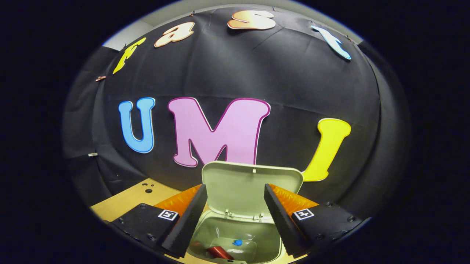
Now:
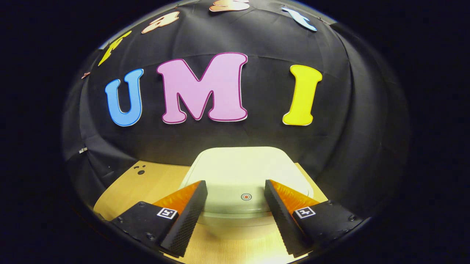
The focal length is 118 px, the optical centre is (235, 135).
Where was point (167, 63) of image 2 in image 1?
[179, 100]
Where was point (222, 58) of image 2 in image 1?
[240, 106]
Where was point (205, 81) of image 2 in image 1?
[219, 133]
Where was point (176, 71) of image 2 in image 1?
[187, 113]
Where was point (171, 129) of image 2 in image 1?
[182, 168]
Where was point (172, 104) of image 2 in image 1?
[183, 148]
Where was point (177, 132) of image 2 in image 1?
[188, 172]
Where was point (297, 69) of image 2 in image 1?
[326, 124]
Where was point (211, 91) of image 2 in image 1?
[225, 146]
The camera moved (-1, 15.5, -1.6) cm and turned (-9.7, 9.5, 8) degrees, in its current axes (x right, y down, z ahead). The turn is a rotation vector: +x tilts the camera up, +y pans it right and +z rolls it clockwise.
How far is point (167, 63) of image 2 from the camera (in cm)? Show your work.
Match in image 1: (179, 100)
Lens distortion: too large to triangulate
Depth ≈ 31.2 cm
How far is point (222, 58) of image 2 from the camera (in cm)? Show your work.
Match in image 1: (240, 106)
Lens distortion: too large to triangulate
Depth ≈ 32.4 cm
